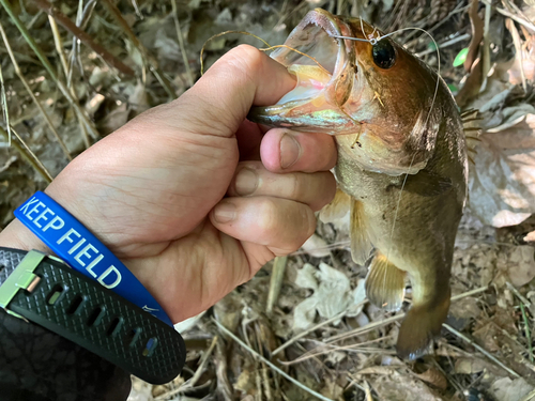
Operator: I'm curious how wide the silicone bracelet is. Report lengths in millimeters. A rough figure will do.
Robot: 14 mm
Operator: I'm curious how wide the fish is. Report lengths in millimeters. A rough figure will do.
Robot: 55 mm
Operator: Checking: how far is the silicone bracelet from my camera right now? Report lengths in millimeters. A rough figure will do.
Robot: 162 mm
